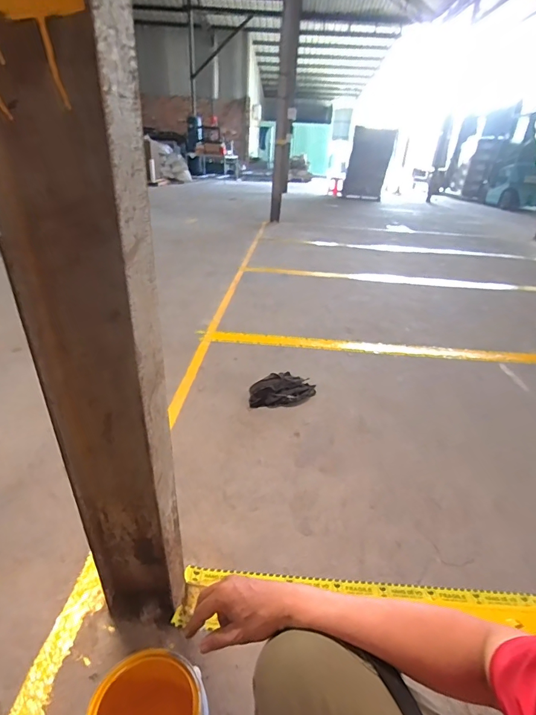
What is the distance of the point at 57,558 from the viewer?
0.892 metres

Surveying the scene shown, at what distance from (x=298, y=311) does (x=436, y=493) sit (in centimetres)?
153.6

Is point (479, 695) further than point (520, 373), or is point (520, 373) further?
point (520, 373)

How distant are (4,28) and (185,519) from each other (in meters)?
0.978

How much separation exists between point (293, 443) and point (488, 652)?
0.982m

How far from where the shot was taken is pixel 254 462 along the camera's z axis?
1257mm

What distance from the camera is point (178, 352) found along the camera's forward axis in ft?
6.252

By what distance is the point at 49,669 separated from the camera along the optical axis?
676mm

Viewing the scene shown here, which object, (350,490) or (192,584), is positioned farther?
(350,490)

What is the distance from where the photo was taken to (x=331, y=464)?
4.070 ft

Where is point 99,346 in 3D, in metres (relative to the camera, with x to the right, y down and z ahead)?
(-0.233, -0.012, 0.538)

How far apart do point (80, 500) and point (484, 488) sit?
1.215 m

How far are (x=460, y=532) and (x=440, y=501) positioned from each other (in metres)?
0.130

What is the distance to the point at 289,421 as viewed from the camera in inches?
57.17

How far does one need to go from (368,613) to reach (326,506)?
0.692 metres

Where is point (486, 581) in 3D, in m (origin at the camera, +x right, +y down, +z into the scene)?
(0.573, 0.591, 0.958)

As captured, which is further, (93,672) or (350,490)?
(350,490)

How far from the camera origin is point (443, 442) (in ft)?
4.795

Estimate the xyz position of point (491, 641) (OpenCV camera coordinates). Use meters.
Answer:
(0.231, 0.294, 0.370)

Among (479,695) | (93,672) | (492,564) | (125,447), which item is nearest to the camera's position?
(479,695)

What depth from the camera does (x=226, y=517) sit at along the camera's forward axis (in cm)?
104.5

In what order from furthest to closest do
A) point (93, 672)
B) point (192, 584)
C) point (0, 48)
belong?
point (192, 584)
point (93, 672)
point (0, 48)

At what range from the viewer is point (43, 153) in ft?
1.443
